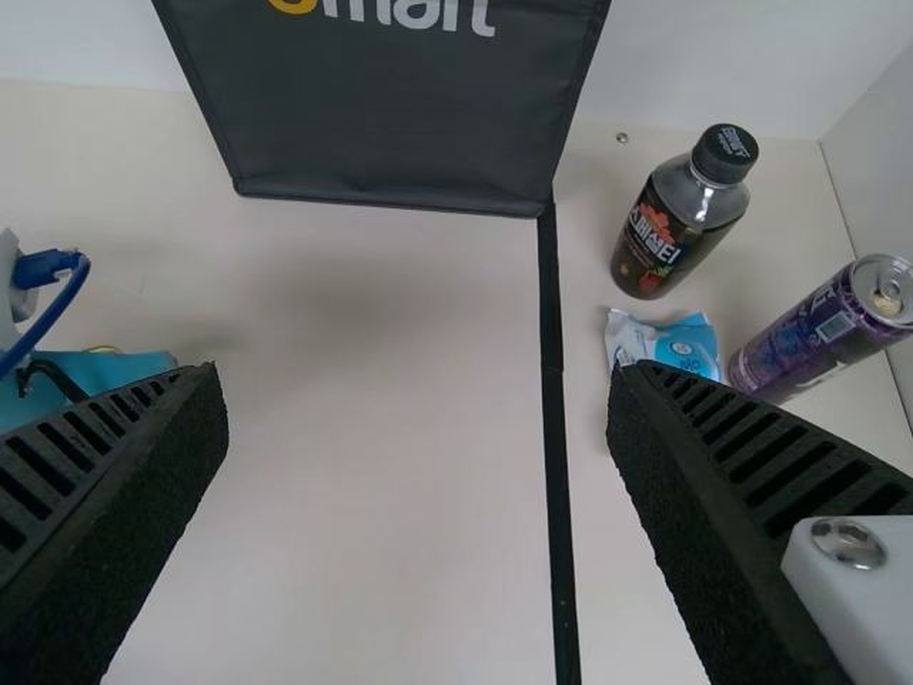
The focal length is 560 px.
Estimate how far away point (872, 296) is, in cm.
35.3
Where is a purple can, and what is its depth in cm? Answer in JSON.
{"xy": [820, 336], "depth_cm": 37.9}
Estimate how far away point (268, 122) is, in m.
0.453
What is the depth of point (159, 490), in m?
0.086
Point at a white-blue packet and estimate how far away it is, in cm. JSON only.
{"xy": [671, 344], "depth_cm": 42.9}
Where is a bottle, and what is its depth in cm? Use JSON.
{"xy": [682, 213], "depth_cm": 40.8}
